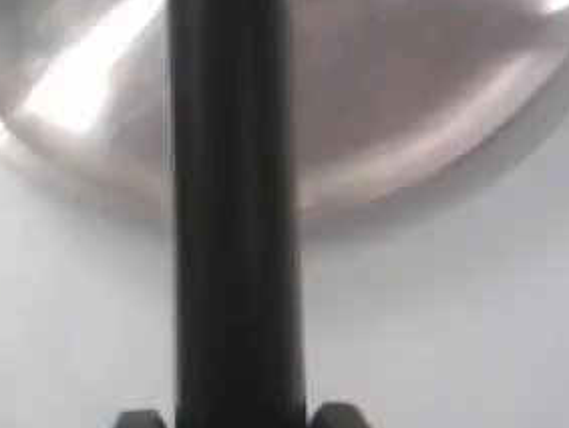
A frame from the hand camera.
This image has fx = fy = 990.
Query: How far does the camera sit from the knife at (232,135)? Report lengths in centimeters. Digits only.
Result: 11.3
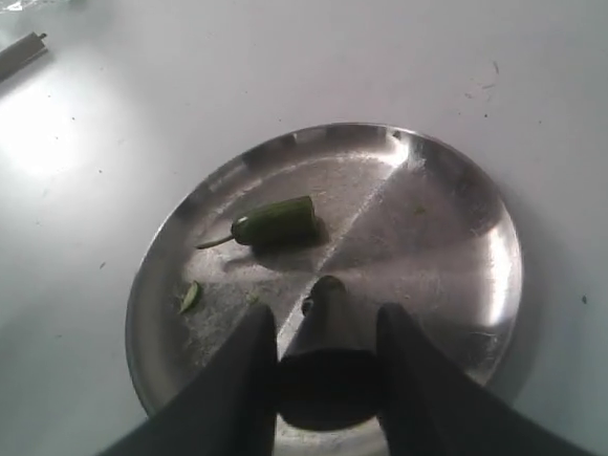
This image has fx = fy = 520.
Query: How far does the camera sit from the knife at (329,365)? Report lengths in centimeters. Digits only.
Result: 10.8
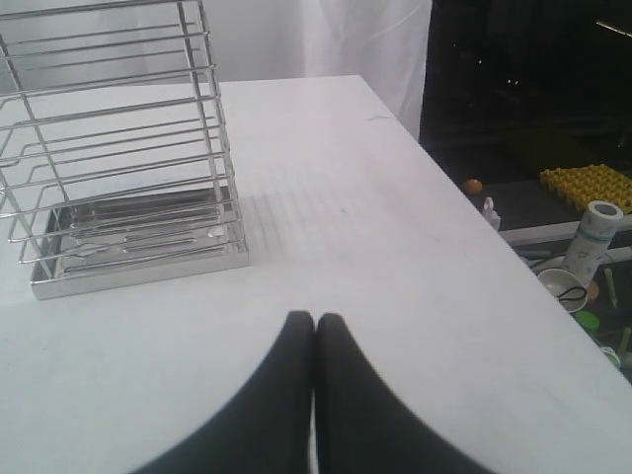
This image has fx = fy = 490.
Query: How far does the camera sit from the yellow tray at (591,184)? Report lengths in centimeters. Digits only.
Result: 185.6
